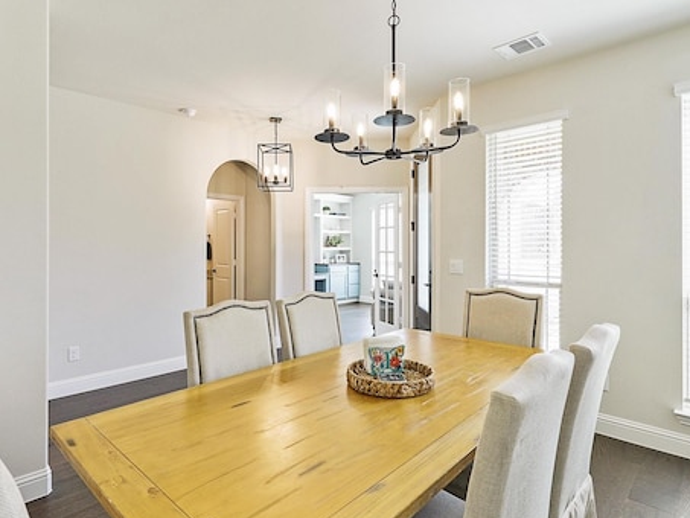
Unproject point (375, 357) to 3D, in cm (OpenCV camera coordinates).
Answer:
(12, 40, 177)

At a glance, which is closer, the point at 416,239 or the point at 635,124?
the point at 635,124

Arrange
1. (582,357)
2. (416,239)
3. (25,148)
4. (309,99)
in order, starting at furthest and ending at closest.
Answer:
(416,239) > (309,99) > (25,148) > (582,357)

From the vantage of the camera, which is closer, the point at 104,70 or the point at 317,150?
the point at 104,70

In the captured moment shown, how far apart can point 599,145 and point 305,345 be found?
2460mm

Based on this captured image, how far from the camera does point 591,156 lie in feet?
10.2

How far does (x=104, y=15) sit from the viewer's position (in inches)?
95.7

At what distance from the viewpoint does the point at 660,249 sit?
9.47ft

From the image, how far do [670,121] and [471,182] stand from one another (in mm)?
1357

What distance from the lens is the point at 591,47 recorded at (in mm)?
3005

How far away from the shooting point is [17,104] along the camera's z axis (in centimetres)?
207

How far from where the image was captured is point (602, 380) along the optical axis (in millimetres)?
1591

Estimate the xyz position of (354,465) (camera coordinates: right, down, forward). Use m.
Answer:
(0.02, 0.56, 1.18)

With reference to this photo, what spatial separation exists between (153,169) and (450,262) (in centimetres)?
302

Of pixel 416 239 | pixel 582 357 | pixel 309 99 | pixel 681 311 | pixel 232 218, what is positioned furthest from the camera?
pixel 232 218

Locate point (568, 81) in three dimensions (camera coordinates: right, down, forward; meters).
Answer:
(1.63, -1.31, 3.20)

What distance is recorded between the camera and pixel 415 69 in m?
3.29

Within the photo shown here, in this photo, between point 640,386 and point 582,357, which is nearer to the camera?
point 582,357

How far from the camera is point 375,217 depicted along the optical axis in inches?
248

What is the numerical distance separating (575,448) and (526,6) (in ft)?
7.56

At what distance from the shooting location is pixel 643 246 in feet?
9.66

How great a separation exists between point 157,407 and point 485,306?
2.06 m

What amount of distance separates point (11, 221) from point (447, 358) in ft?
7.71
